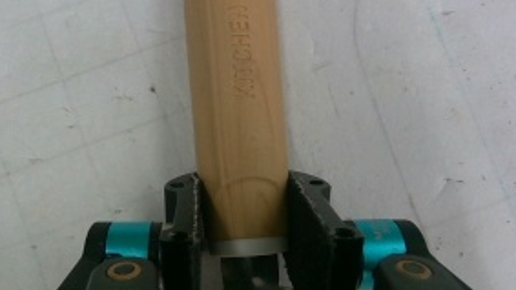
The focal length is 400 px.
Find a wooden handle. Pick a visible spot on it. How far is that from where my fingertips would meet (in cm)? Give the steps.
Where the fingertips would meet: at (233, 214), depth: about 11.2 cm
Wooden handle: at (236, 81), depth: about 8.2 cm
Ahead = object depth - fingertip depth = 8.2 - 11.2 = -3.0 cm
Right of the fingertips: about -0.2 cm
Down from the fingertips: about -2.9 cm
Distance = sqrt(ahead^2 + right^2 + down^2) = sqrt((-3.0)^2 + (-0.2)^2 + (-2.9)^2) = 4.2 cm
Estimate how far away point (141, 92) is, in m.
0.112
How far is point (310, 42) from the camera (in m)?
0.111
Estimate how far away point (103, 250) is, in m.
0.073
